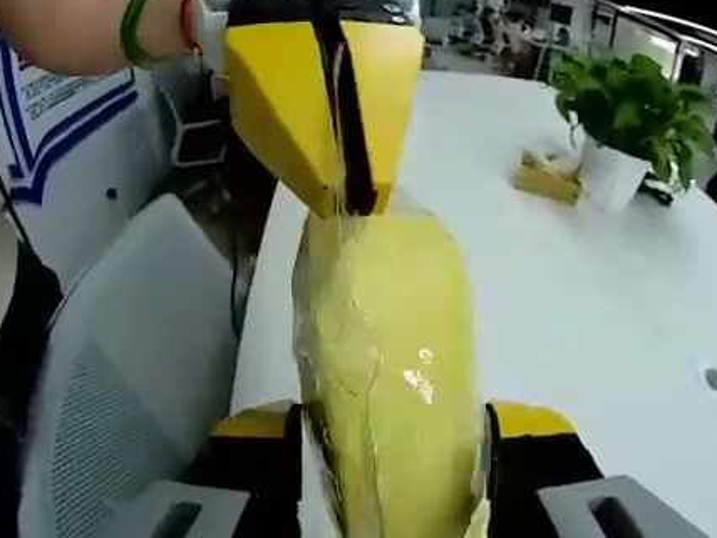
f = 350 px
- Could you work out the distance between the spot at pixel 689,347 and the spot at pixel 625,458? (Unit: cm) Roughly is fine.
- 22 centimetres
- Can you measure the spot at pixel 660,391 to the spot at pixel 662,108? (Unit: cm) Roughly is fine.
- 47 centimetres
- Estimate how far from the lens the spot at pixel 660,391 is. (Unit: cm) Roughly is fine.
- 29 centimetres
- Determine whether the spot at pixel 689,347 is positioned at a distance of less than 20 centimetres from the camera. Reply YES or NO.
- NO
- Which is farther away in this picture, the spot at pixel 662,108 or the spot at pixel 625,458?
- The spot at pixel 662,108
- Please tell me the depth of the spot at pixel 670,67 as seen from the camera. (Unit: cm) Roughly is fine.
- 321 centimetres
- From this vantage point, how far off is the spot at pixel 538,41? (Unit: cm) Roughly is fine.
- 399 centimetres
